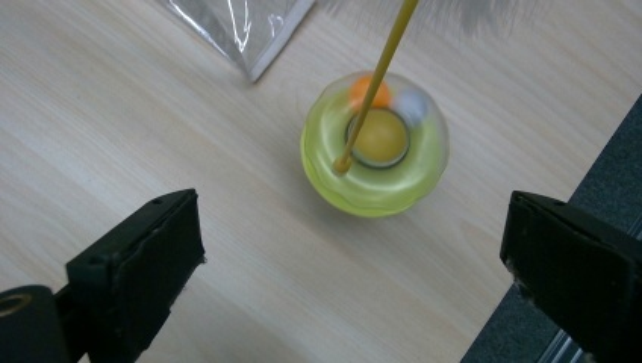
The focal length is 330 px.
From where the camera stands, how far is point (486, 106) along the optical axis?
0.825 feet

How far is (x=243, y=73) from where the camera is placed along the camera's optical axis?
0.240 metres

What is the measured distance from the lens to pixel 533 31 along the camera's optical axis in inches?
10.17

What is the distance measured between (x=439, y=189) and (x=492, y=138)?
0.058 m

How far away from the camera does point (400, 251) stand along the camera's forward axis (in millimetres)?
238

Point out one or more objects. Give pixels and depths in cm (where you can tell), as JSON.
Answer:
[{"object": "thin yellow stick", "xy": [379, 73]}, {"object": "yellow-green round toy", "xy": [373, 144], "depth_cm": 18.7}]

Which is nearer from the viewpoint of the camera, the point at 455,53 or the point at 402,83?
the point at 402,83

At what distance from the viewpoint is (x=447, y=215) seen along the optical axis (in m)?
0.243

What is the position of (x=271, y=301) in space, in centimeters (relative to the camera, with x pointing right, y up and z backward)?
(-3.4, -8.5, -23.1)

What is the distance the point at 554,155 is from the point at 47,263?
1.239ft

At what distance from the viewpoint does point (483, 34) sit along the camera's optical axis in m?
0.255

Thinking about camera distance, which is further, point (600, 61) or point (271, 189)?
point (600, 61)

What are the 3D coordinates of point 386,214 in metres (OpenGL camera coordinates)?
(0.039, -0.020, -0.196)

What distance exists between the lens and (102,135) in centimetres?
23.2

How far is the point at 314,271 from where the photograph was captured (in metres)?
0.234

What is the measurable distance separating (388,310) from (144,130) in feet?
0.710

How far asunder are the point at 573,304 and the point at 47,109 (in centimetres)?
30.5

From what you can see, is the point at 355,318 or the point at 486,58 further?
the point at 486,58
